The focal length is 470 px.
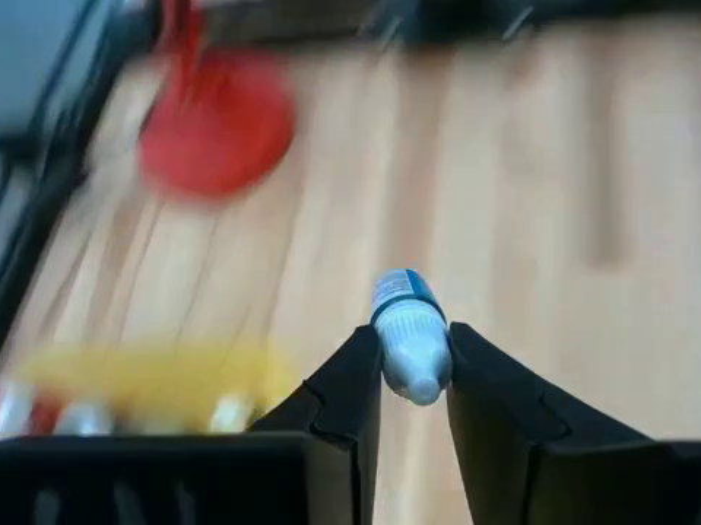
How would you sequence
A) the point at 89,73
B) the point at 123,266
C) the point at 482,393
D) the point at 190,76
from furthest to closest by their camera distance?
the point at 89,73 > the point at 123,266 > the point at 190,76 > the point at 482,393

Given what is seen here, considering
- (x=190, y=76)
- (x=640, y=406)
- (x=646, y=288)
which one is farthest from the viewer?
(x=190, y=76)

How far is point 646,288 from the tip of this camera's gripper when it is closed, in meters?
0.249

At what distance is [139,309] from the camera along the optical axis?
1.292 feet

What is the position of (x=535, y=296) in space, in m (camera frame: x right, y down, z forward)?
(0.123, 0.023, 0.307)

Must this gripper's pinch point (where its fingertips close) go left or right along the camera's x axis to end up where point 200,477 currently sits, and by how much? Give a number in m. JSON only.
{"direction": "left", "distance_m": 0.027}

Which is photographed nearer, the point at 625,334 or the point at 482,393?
the point at 482,393

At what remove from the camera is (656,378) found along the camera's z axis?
26.8 centimetres

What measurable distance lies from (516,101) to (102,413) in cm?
38.3

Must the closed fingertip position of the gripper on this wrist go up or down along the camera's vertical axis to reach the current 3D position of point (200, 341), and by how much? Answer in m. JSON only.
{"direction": "down", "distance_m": 0.041}

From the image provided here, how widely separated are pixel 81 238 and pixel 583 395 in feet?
1.431

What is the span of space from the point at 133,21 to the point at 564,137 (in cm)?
46.4

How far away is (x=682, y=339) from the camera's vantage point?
0.892 feet

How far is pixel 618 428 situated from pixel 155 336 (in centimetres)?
37.3

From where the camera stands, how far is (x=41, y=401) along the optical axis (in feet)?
0.968

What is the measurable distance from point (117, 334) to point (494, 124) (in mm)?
346

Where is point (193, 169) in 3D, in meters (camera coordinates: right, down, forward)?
(-0.132, -0.078, 0.408)

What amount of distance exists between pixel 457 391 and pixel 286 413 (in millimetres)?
36

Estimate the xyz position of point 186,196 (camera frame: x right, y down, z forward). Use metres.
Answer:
(-0.138, -0.056, 0.405)

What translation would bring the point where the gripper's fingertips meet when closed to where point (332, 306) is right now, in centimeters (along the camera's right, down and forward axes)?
(-2.9, 1.2, 23.7)

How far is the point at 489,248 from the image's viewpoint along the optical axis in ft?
1.082

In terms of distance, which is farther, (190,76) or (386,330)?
(190,76)

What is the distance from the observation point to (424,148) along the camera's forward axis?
1.247 feet

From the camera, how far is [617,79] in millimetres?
355

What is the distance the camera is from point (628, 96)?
1.137 ft

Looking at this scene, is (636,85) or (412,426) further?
(636,85)

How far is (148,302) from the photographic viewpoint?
1.295ft
